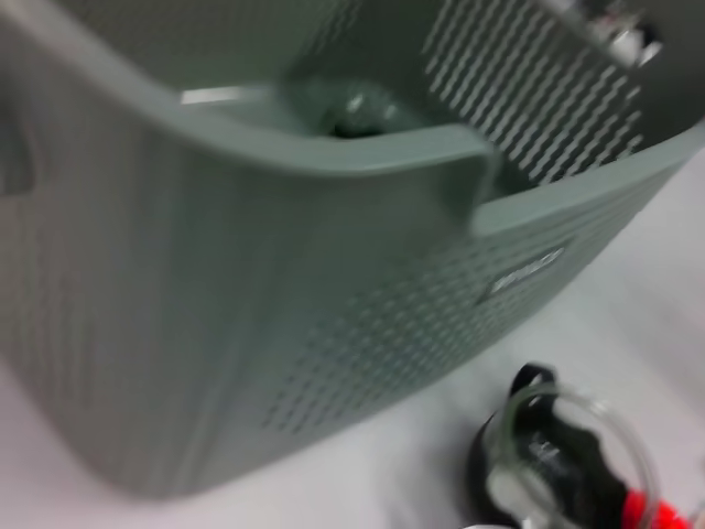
Which of the spot at pixel 36,430 and the spot at pixel 470,449 is at the greater distance from the camera?
The spot at pixel 470,449.

Which of the spot at pixel 54,184 and the spot at pixel 347,475 is at the front, depth-wise?
The spot at pixel 54,184.

how far is the spot at pixel 36,430 from the spot at pixel 347,475 in real life
~13.0 centimeters.

Hey, which is nearer the camera, the spot at pixel 335,35 or the spot at pixel 111,284?
The spot at pixel 111,284.

Next, the distance between the spot at pixel 470,449 and the spot at pixel 662,152.
~15.9 centimeters.

Give me the depth of the spot at pixel 662,152.
~26.9 centimeters.

What is the true 3D distance from the spot at pixel 54,184 to the spot at pixel 335,35?
~35.0 centimeters.

